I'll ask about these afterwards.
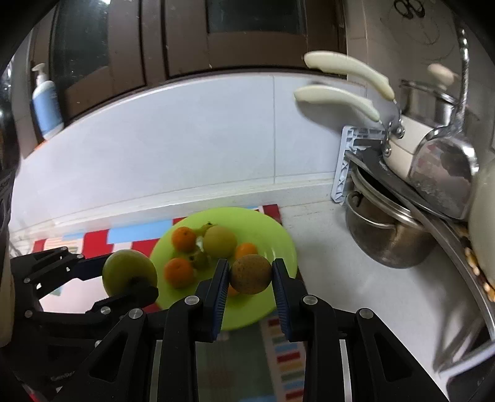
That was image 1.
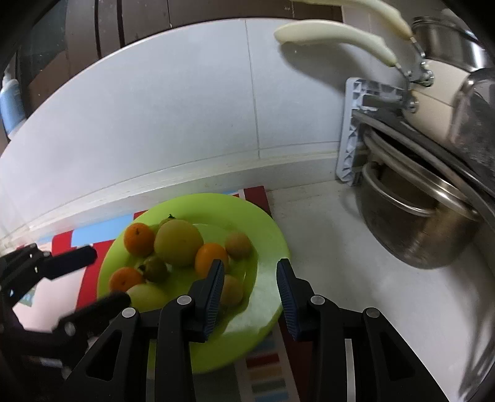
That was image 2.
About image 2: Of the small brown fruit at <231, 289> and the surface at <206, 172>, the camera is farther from the surface at <206, 172>.
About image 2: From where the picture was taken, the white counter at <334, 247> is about 0.200 m away.
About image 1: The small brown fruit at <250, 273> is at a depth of 0.109 m.
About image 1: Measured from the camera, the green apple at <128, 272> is 0.115 m away.
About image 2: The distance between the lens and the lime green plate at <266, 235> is 0.197 m.
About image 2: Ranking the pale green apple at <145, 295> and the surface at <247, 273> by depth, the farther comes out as the surface at <247, 273>.
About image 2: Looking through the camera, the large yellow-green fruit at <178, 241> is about 0.168 m away.
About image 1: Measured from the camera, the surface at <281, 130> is 0.297 m away.
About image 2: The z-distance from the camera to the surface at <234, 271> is 0.180 m.
